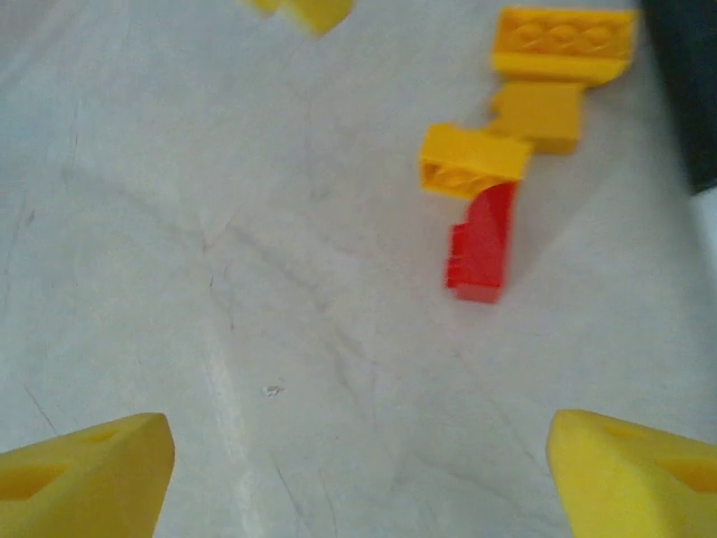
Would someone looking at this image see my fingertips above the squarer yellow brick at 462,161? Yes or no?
No.
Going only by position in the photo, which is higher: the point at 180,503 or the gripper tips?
The gripper tips.
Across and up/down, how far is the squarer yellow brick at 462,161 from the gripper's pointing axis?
47 millimetres to the right / 29 millimetres up.
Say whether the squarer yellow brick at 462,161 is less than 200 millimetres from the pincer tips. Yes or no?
Yes.
